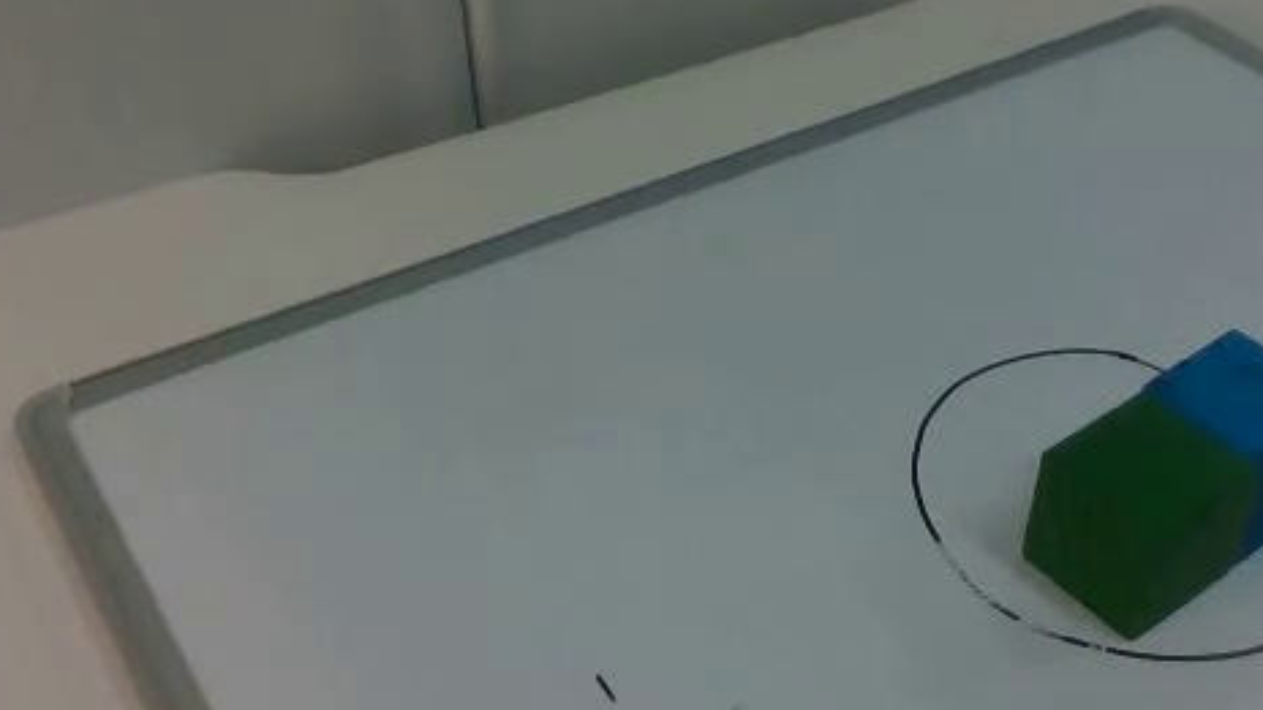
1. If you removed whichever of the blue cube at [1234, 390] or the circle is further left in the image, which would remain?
the blue cube
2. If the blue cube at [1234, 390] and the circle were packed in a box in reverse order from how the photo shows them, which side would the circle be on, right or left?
right
